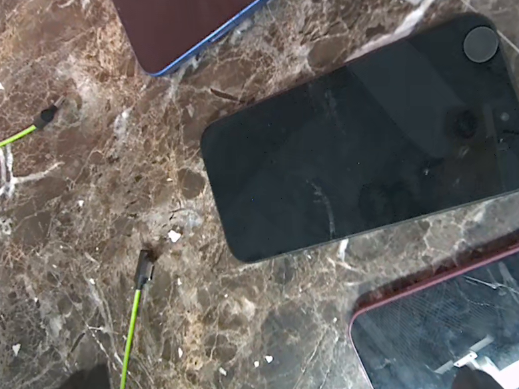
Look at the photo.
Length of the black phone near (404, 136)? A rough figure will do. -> 6 inches.
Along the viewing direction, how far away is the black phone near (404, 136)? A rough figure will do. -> 8 inches.
